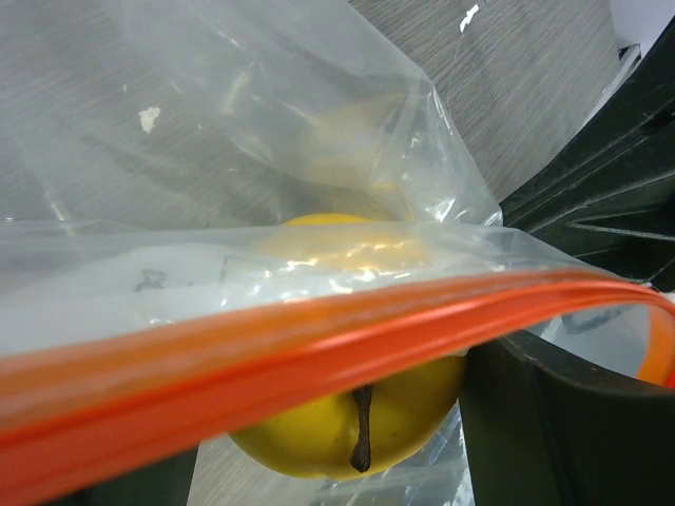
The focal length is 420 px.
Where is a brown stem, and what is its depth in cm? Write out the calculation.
Position in the image: (362, 394)
Edge pixels: (360, 471), (361, 387)
Span in pixels = sqrt((361 - 360)^2 + (471 - 387)^2) = 84 px
Real span: about 1.9 cm
Depth = focal length * real span / span in pixels = 420 * 1.9 / 84 = 9.5 cm
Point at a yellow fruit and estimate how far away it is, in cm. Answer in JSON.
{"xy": [390, 416], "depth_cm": 10.0}
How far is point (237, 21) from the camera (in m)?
0.177
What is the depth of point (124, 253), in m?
0.150
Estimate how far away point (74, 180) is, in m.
0.141
